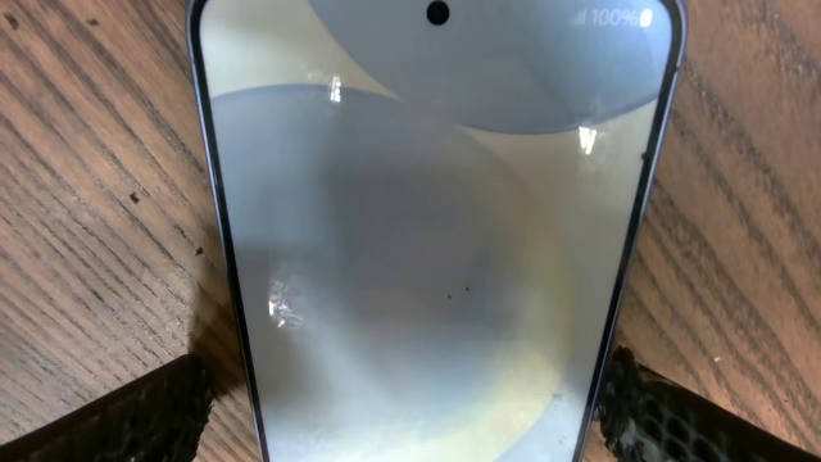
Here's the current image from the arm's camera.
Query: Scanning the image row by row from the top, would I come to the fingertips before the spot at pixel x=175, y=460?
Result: Yes.
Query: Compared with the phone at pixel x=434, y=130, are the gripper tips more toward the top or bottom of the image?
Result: Bottom.
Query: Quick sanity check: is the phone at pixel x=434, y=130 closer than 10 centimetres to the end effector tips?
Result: Yes.
